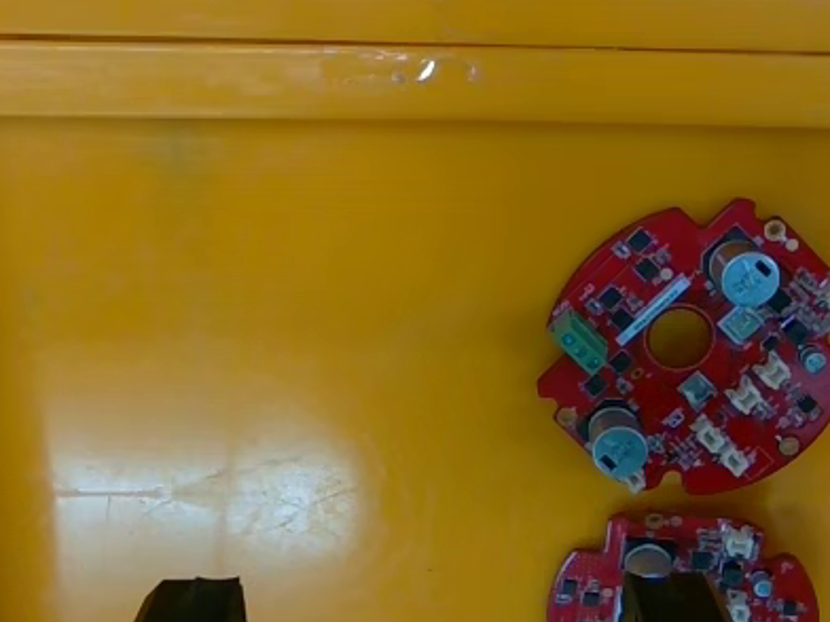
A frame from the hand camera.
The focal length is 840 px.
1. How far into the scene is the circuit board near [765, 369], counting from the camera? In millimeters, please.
Roughly 245 millimeters
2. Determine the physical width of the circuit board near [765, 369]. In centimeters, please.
Roughly 8.8 centimeters
